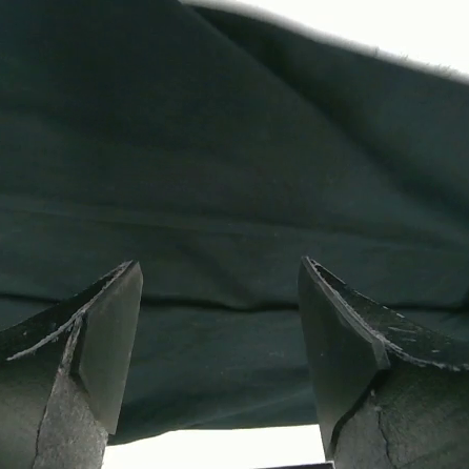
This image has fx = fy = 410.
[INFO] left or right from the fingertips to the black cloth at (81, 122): left
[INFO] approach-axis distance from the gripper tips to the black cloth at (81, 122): 4.6 centimeters
